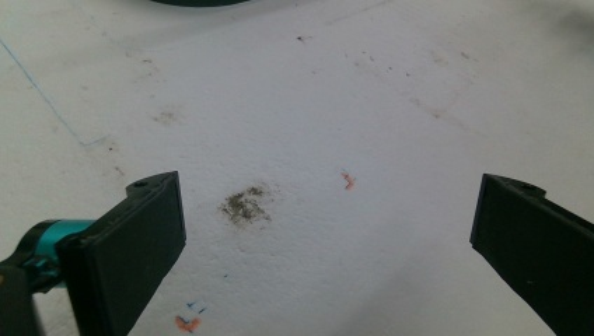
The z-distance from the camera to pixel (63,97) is 17.3 centimeters.
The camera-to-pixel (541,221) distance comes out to 7.3 centimeters.
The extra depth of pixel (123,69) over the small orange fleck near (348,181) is 2.9 centimeters.
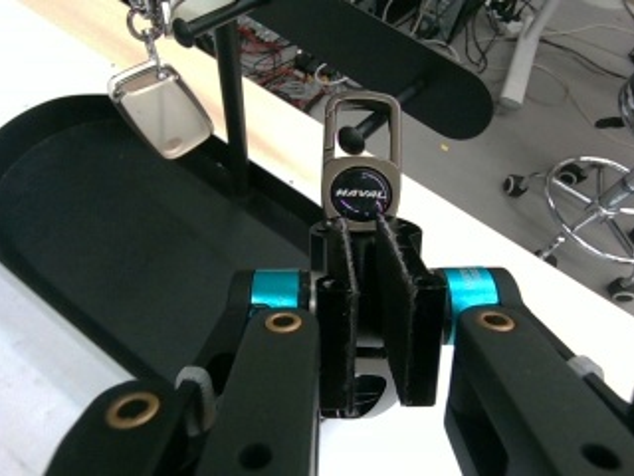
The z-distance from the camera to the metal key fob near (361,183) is 9.3 centimeters.
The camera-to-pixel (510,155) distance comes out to 128.4 centimeters.
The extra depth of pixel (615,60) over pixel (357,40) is 147.1 centimeters.
